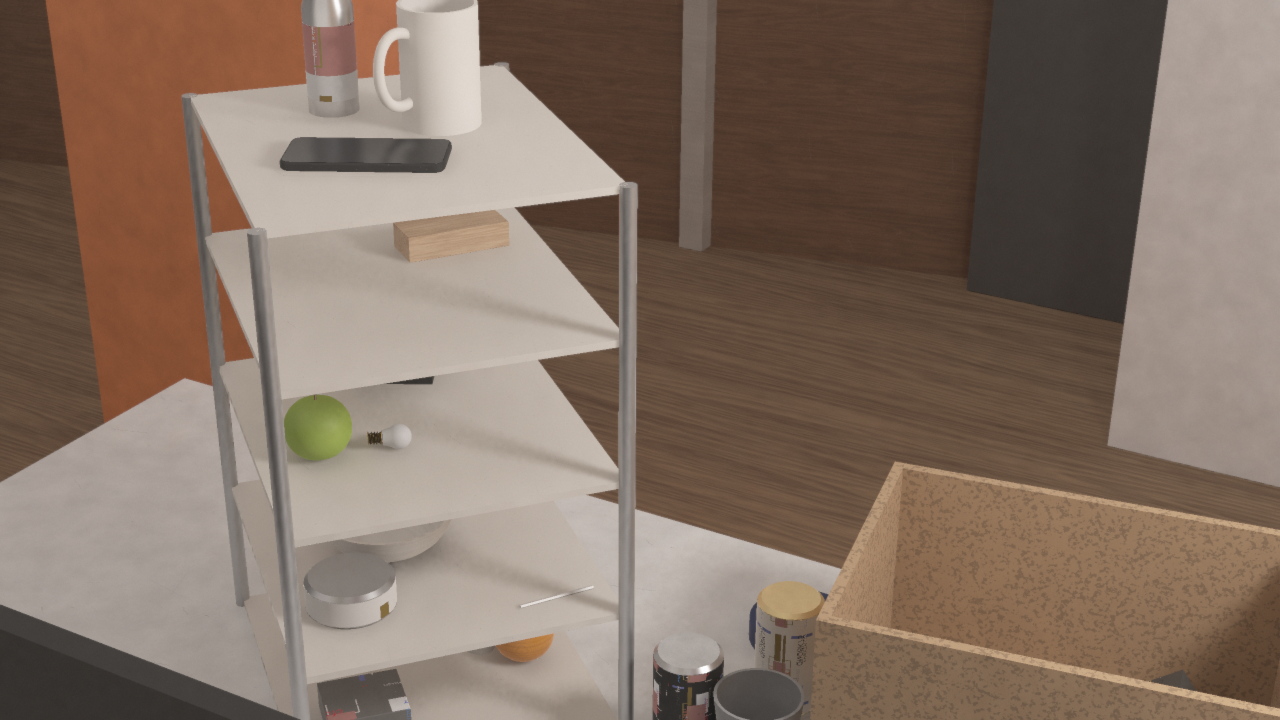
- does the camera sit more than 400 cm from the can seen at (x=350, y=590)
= No.
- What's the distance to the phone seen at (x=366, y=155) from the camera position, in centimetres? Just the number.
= 154
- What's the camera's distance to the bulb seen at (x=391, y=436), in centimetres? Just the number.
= 167
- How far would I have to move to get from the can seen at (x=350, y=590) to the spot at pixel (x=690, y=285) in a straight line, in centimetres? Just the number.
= 310
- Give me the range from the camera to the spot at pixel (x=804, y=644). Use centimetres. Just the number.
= 175
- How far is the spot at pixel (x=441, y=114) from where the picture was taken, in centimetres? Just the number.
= 161
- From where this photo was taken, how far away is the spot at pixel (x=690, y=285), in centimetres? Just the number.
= 471
